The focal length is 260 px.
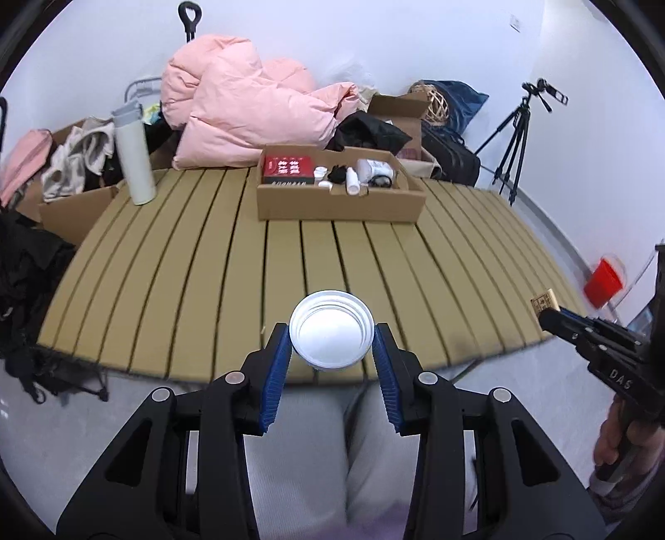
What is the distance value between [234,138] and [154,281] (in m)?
0.369

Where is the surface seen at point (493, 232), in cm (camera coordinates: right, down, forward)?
(40.5, -7.9, 53.8)

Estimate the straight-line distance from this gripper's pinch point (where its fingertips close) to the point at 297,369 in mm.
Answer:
161

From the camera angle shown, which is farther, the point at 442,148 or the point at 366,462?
the point at 442,148

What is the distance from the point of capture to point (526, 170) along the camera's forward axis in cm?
187.7

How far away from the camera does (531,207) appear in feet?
6.327

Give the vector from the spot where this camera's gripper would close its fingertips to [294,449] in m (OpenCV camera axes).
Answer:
(-0.035, 0.149, 0.073)

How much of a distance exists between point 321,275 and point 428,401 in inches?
12.01

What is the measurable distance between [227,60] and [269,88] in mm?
149

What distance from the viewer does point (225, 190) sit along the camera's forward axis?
49.1 cm

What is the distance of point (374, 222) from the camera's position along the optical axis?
472mm

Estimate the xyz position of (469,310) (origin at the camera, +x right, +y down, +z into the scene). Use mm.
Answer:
(221, 72, 359)

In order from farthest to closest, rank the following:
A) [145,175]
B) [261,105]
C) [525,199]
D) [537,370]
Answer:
[525,199] → [537,370] → [261,105] → [145,175]

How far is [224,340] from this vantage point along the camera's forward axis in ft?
0.901

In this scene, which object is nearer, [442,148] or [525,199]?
[442,148]

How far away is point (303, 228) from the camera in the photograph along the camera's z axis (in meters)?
0.434

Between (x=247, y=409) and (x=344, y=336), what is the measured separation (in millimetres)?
67

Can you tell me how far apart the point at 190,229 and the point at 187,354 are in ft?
0.758

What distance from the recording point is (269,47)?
2.303 ft

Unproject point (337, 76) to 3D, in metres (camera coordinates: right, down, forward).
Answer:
(0.031, -0.754, 0.828)

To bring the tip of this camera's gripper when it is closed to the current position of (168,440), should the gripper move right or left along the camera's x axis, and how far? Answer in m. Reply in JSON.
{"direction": "left", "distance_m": 0.043}

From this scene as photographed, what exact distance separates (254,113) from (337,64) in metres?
0.600

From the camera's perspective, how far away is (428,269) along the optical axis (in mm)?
408

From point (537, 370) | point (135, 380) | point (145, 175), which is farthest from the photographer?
point (537, 370)

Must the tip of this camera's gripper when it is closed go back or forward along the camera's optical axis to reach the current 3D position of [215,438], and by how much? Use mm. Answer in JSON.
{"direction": "back", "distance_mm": 83}

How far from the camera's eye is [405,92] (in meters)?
0.914
